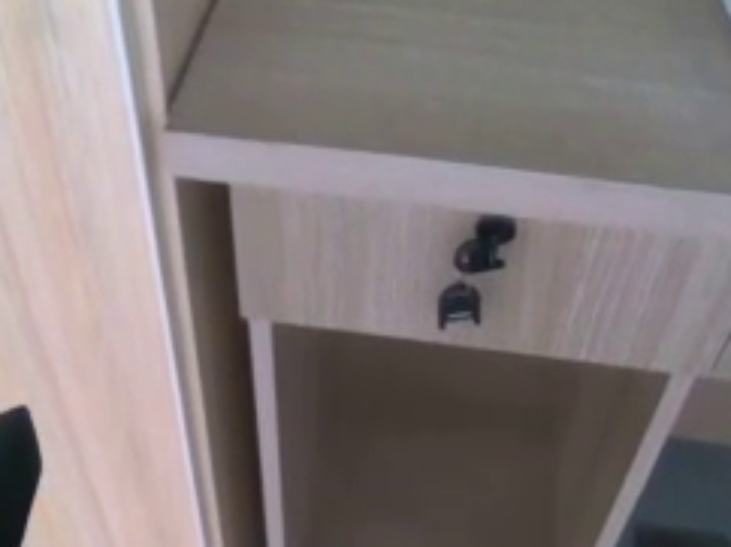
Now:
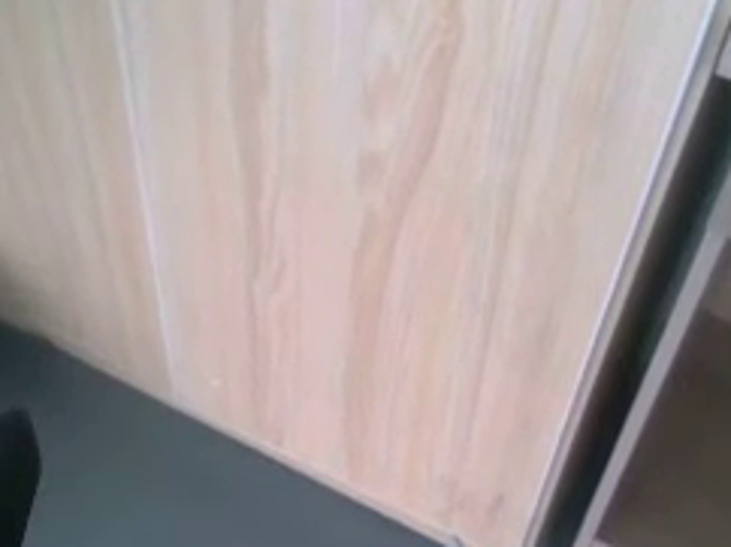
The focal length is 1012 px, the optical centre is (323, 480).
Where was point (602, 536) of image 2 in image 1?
out of view
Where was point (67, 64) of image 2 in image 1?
out of view
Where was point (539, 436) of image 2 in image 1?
[181, 540]
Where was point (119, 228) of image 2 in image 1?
out of view
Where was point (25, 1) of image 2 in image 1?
out of view
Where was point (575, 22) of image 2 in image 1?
[4, 151]
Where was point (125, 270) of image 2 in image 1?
out of view
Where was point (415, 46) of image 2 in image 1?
out of view
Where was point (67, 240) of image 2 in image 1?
out of view
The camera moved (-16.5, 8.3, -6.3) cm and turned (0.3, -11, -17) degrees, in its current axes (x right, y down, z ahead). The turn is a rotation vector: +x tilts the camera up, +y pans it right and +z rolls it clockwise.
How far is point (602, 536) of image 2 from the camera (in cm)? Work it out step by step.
In image 1: out of view, so can't triangulate
Depth ≈ 108.5 cm
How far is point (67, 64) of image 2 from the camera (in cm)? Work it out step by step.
In image 1: out of view, so can't triangulate
Depth ≈ 87.4 cm
